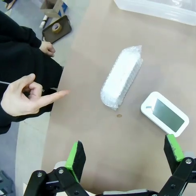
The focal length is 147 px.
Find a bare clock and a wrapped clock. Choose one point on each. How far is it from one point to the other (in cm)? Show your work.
Bare clock: pixel (165, 114), depth ~ 35.1 cm
Wrapped clock: pixel (121, 78), depth ~ 33.9 cm
Difference across the image ~ 13.9 cm
Depth difference = 35.1 - 33.9 = 1.2 cm
Straight-line distance = sqrt(difference across the image**2 + depth difference**2) = sqrt(13.9**2 + 1.2**2) = 14.0 cm
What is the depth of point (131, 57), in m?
0.336
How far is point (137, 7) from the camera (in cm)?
35.5
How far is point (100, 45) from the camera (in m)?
0.414
